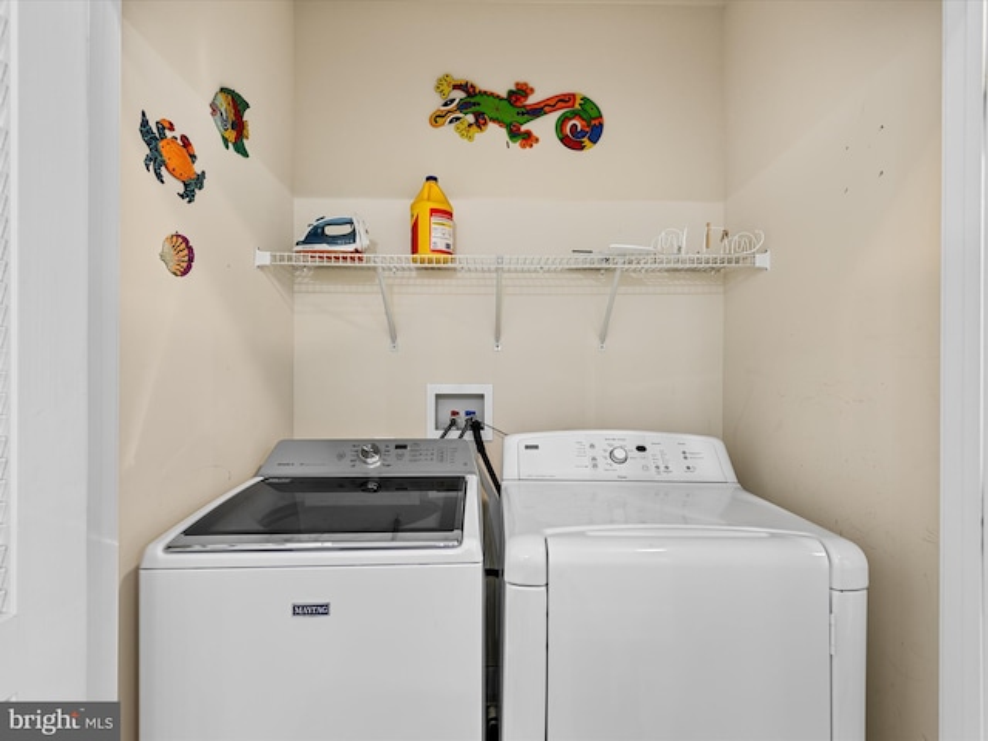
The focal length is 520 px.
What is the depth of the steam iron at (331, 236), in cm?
183.6
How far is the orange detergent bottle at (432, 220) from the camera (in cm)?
188.4
